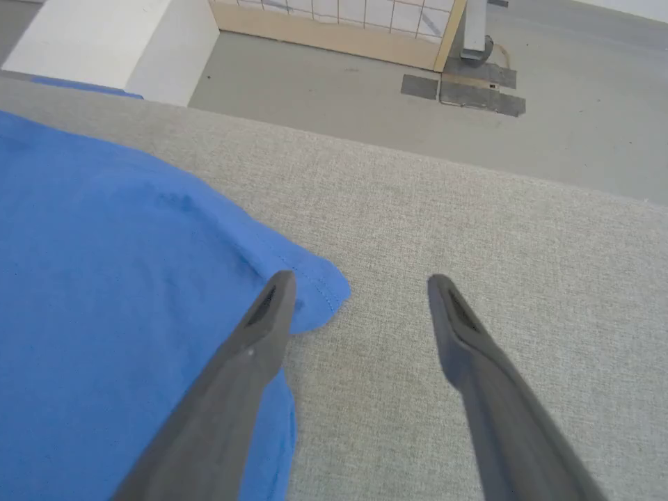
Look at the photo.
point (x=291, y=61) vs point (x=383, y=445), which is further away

Point (x=291, y=61).

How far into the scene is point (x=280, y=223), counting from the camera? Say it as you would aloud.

Twenty-one centimetres.

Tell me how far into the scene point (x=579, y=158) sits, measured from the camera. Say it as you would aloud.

Sixty-five centimetres.

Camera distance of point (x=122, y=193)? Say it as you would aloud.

Twenty-two centimetres.

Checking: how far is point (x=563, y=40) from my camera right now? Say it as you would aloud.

Seventy-three centimetres.

